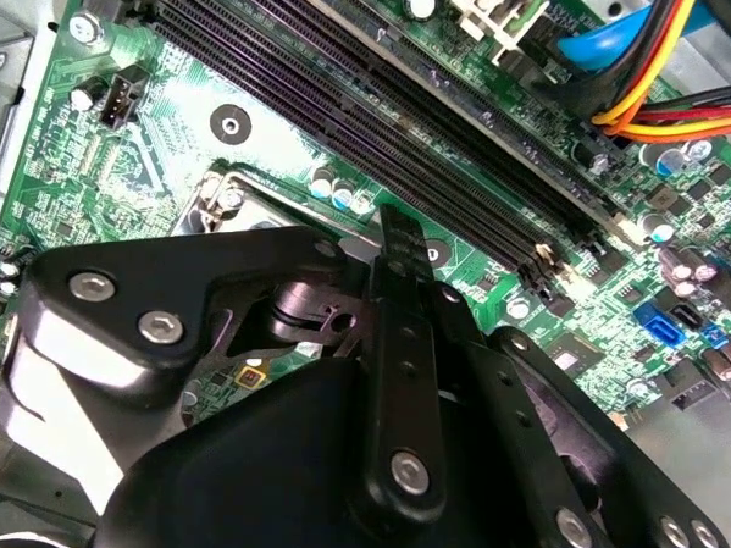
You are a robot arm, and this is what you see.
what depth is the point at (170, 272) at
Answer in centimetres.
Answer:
Roughly 8.1 centimetres.
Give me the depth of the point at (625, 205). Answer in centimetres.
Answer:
Around 14.9 centimetres.
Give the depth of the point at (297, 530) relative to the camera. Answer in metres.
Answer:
0.058 metres from the camera.
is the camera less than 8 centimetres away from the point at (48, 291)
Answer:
Yes.
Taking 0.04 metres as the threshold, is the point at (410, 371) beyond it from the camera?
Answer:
Yes.
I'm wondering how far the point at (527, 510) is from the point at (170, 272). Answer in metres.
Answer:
Close to 0.066 metres.
